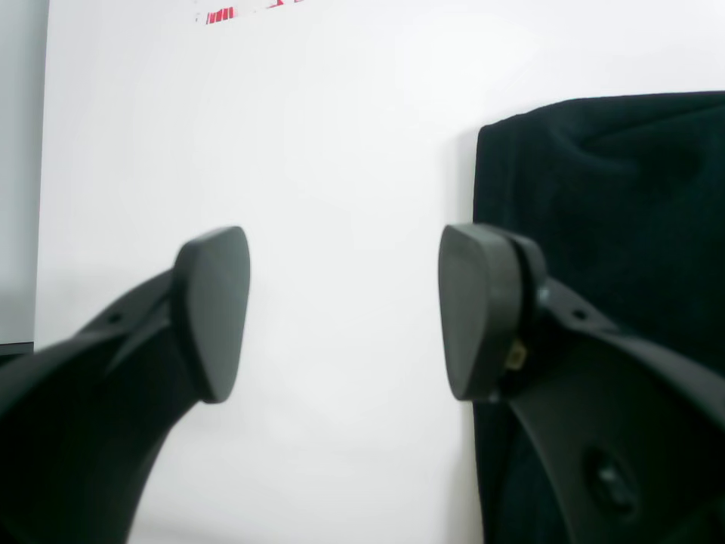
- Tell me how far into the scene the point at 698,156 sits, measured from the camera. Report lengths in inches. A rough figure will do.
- Approx. 7 inches
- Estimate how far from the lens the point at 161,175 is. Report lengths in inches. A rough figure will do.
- Approx. 11 inches
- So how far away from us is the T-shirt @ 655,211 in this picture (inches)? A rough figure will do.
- Approx. 7 inches
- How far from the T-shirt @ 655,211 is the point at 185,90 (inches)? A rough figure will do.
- Approx. 12 inches
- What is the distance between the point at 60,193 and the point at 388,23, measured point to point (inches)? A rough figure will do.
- Approx. 11 inches
